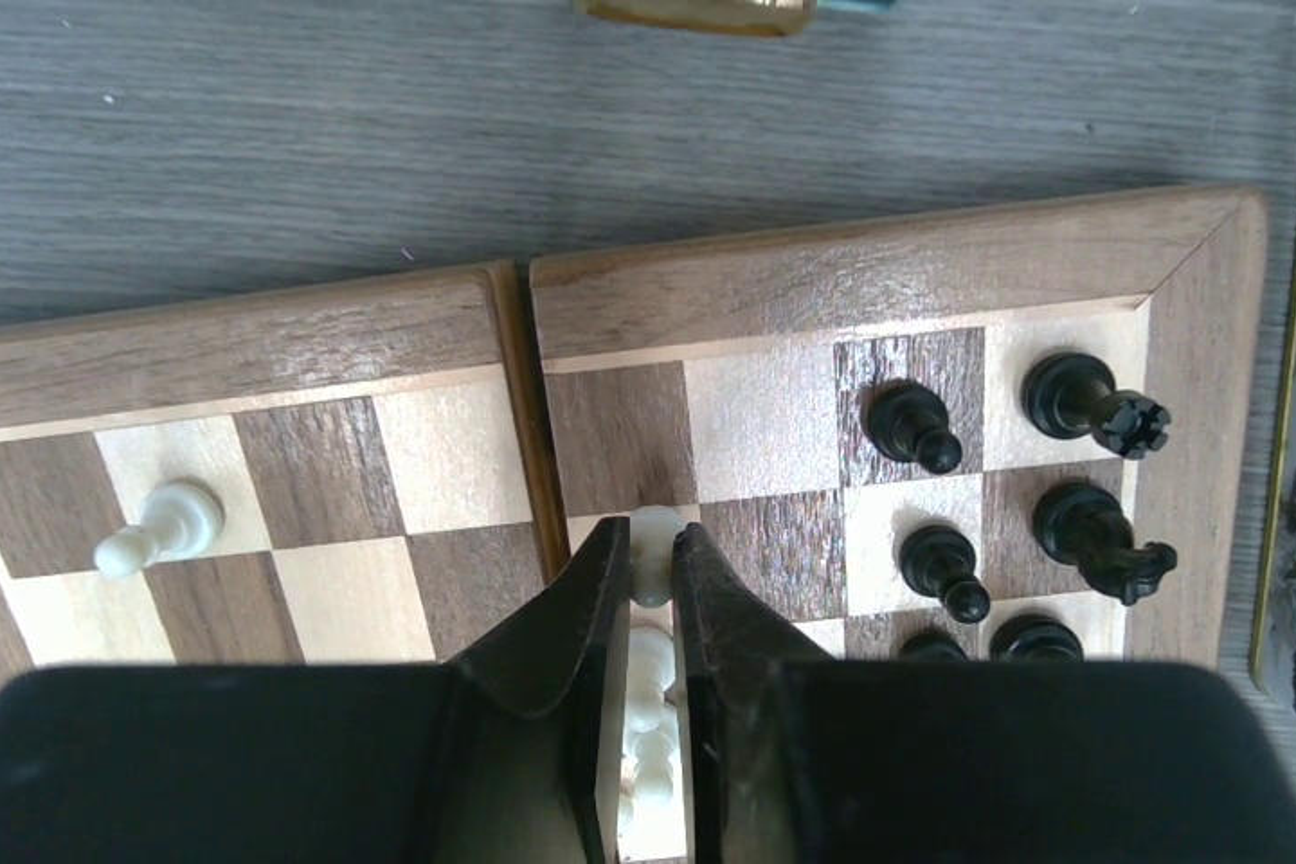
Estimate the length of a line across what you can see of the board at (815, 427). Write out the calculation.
Physical size ≈ 14.2 cm
Opposite edges: (551, 427), (1242, 427)
Size in pixels = 1242 - 551 = 691 px
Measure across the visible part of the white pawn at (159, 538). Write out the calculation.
Physical size ≈ 2.3 cm
Opposite edges: (122, 576), (206, 492)
Size in pixels = √((206 - 122)² + (576 - 492)²) = 119 px
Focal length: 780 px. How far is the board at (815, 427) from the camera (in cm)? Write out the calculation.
Depth = focal length × physical size / size in pixels = 780 × 14.2 / 691 = 16.0 cm
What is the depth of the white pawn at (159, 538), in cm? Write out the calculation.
Depth = focal length × physical size / size in pixels = 780 × 2.3 / 119 = 15.1 cm
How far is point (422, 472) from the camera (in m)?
0.160
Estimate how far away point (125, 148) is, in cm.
16.8
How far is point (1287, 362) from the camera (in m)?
0.179
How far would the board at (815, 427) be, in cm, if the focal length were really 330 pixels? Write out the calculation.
Depth = focal length × physical size / size in pixels = 330 × 14.2 / 691 = 6.8 cm
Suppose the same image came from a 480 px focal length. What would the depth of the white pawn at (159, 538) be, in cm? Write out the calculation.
Depth = focal length × physical size / size in pixels = 480 × 2.3 / 119 = 9.3 cm
